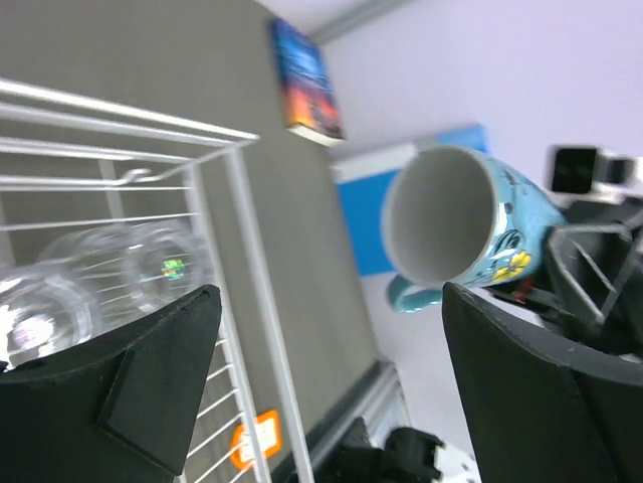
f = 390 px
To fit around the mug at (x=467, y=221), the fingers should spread ninety-eight millimetres.
